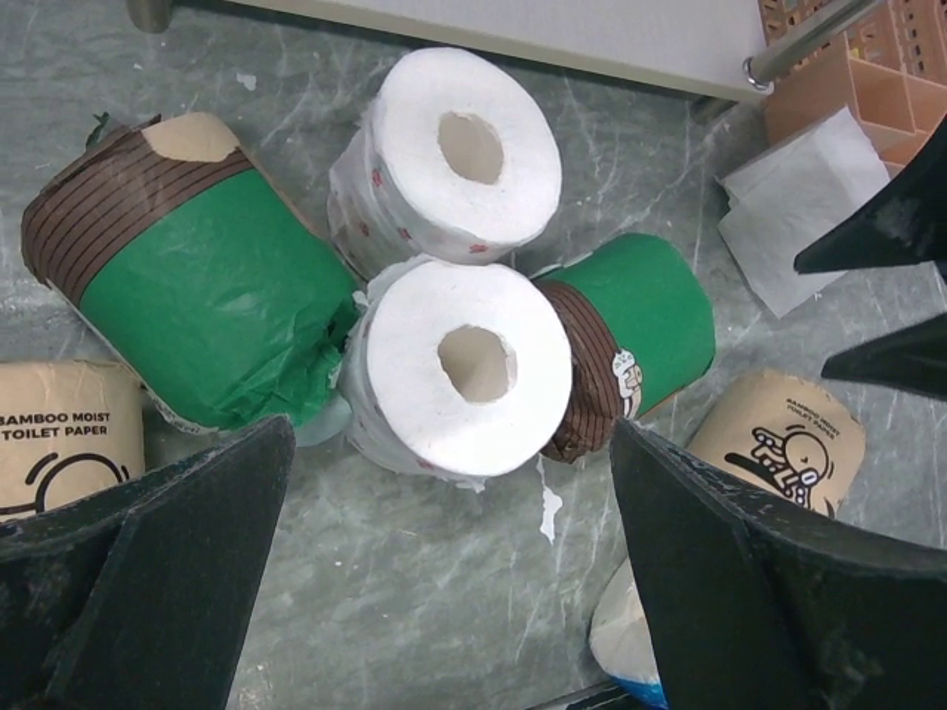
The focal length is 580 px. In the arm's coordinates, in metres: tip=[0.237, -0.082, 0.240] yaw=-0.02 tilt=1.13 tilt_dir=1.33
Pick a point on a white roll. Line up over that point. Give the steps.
White roll: pixel (449, 173)
Where the gripper would land: (322, 459)
Error right in the picture ≈ 0.036 m
Error up in the picture ≈ 0.141 m
Picture right, in the arm's axes = (cos(yaw), sin(yaw)) = (cos(-0.02), sin(-0.02)) = (1.000, -0.020)
Picture up, in the arm's axes = (-sin(yaw), cos(yaw)) = (0.020, 1.000)
Move = error right × picture right + error up × picture up = 0.036 × (1.000, -0.020) + 0.141 × (0.020, 1.000) = (0.039, 0.140) m
Goal = tip + move = (0.237, -0.082) + (0.039, 0.140) = (0.276, 0.058) m
Distance to move = √(0.039² + 0.140²) = 0.145 m
Lined up before moving (within 0.02 m)? 0.145 ≥ 0.02, so no
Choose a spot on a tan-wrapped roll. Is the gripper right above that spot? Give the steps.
Tan-wrapped roll: pixel (777, 432)
Where the gripper would land: (322, 459)
Error right in the picture ≈ 0.292 m
Error up in the picture ≈ 0.021 m
Picture right, in the arm's axes = (cos(yaw), sin(yaw)) = (cos(-0.02), sin(-0.02)) = (1.000, -0.020)
Picture up, in the arm's axes = (-sin(yaw), cos(yaw)) = (0.020, 1.000)
Move = error right × picture right + error up × picture up = 0.292 × (1.000, -0.020) + 0.021 × (0.020, 1.000) = (0.292, 0.015) m
Goal = tip + move = (0.237, -0.082) + (0.292, 0.015) = (0.529, -0.067) m
Distance to move = √(0.292² + 0.015²) = 0.292 m
Lined up (within 0.02 m)? 0.292 ≥ 0.02, so no
